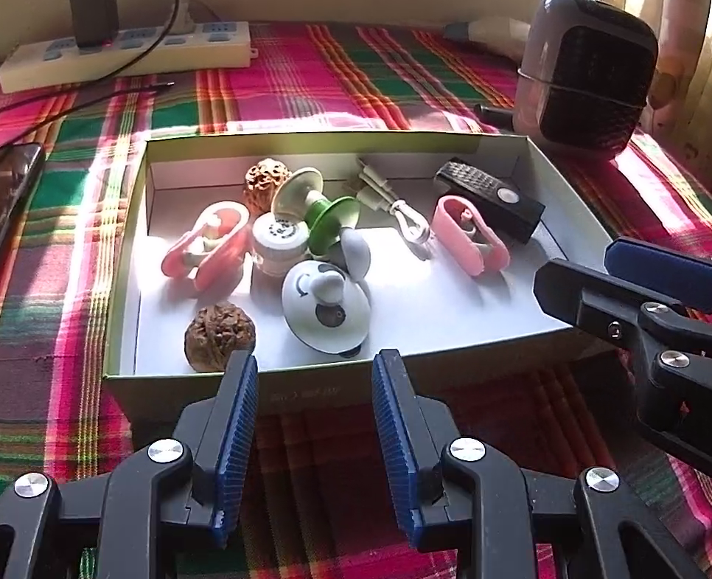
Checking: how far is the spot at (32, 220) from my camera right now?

Approximately 0.213 metres.

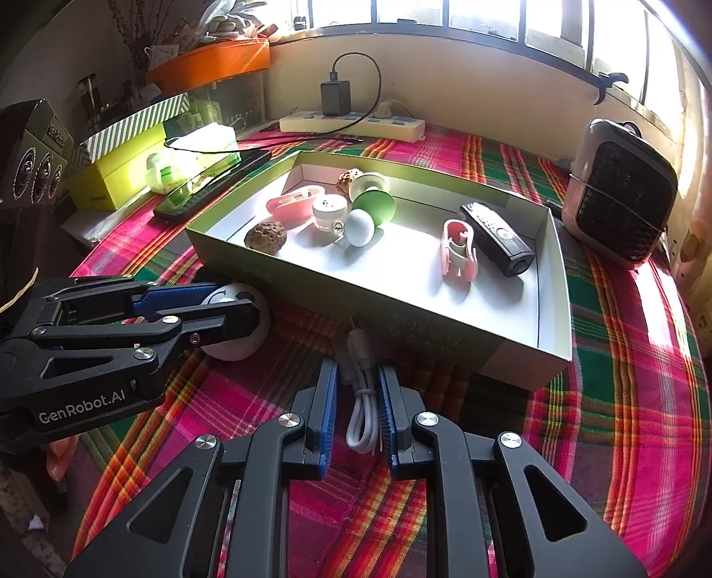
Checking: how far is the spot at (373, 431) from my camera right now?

Approximately 0.099 metres.

